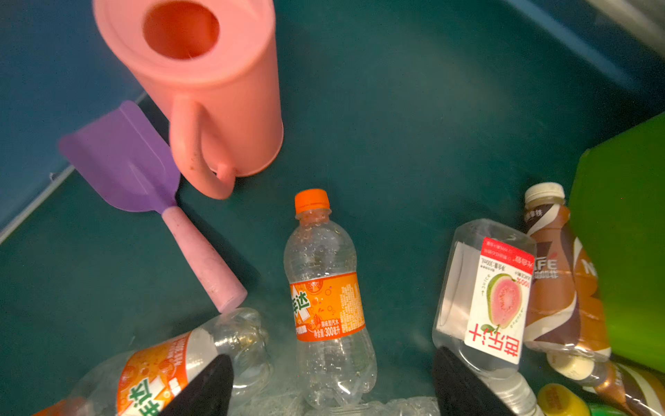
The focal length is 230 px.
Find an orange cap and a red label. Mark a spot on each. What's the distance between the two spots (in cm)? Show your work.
Orange cap: pixel (312, 198), depth ≈ 20.0 cm
Red label: pixel (497, 250), depth ≈ 21.3 cm
Offset in the image plane ≈ 17.3 cm
Depth offset = 21.3 − 20.0 = 1.3 cm
Total distance = √(offset in the image plane² + depth offset²) = √(17.3² + 1.3²) = 17.3 cm
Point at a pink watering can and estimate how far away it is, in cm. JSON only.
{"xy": [232, 113], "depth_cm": 15.1}
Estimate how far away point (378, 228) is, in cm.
24.9
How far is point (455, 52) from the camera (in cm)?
30.7
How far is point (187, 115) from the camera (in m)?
0.136
